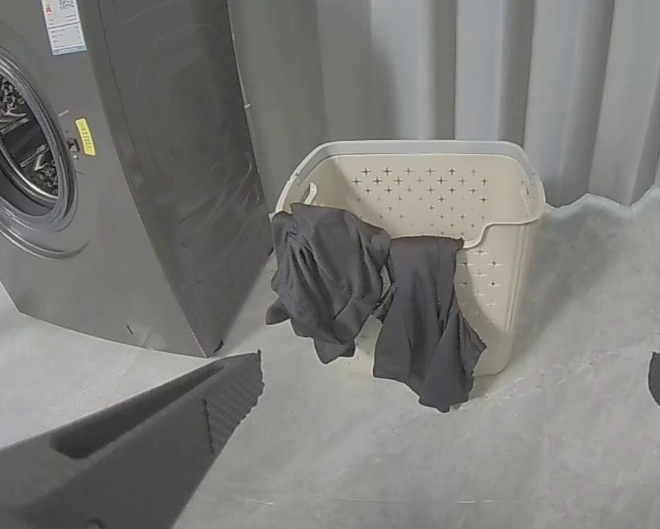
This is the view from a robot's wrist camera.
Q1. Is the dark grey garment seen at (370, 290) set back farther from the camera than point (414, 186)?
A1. nope

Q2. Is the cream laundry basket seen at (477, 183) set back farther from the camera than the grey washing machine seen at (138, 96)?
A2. yep

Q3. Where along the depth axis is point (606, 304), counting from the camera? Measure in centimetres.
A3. 77 centimetres or so.

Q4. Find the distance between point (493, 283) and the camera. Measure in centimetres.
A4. Looks like 57 centimetres.

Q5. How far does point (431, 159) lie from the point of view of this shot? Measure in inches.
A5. That's 28 inches.

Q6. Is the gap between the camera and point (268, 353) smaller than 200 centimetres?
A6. yep

